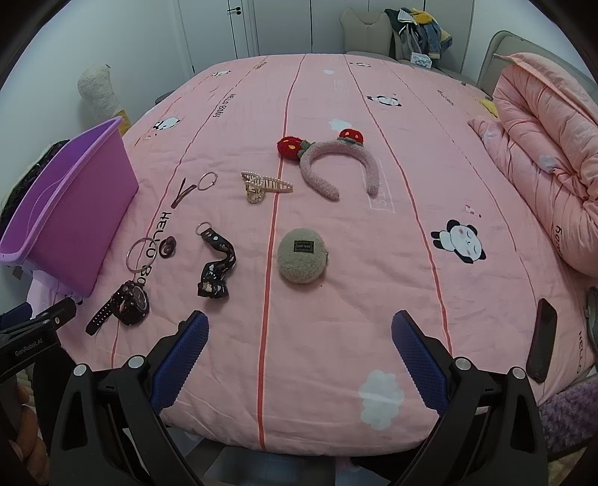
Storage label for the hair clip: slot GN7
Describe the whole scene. A bed with a pink panda-print sheet has several small accessories spread across it, with a bin on the left and a bunched-up quilt on the right. Two dark blue gripper pads reach in from the bottom of the view. White doors and a chair piled with clothes are in the background.
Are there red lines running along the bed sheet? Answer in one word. Yes
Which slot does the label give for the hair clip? The label gives slot GN7 for the hair clip.
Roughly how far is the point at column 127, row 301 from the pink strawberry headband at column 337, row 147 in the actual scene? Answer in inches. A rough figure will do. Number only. 19
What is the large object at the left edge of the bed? It is a purple plastic bin.
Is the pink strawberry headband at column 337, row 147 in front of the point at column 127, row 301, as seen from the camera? nope
